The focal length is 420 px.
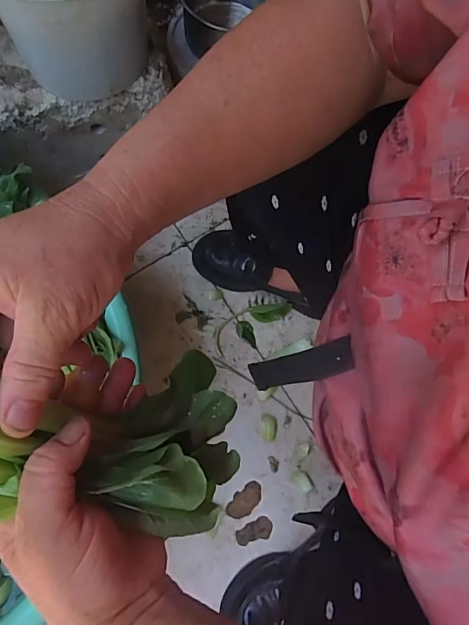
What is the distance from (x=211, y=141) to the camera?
0.710 ft

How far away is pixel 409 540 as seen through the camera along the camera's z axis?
0.20m

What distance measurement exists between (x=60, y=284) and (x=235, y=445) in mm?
545

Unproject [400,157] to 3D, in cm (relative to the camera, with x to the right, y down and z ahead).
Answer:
(8.0, -7.5, 20.5)

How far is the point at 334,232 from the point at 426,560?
9.60 inches

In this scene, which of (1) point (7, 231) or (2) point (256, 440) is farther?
(2) point (256, 440)

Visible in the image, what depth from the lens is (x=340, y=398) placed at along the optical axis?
0.969 feet

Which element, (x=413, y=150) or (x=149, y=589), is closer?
(x=413, y=150)

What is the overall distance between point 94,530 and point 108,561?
14 mm

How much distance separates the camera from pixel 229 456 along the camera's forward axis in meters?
0.28

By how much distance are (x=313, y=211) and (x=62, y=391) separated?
0.791 ft

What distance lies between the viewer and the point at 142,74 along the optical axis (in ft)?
1.72

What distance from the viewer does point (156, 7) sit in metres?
0.83

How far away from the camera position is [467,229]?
183 millimetres

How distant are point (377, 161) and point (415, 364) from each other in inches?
4.00

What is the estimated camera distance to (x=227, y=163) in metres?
0.24

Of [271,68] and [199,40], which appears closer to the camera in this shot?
[271,68]

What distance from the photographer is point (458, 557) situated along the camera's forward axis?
0.632 feet

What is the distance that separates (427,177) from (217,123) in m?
0.10

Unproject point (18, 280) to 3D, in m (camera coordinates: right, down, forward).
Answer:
(-0.097, -0.015, 0.181)

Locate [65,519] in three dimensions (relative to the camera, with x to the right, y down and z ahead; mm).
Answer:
(-77, 92, 193)

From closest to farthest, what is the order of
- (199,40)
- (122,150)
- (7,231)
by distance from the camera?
(7,231) < (122,150) < (199,40)

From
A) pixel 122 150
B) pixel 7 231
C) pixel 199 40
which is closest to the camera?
pixel 7 231
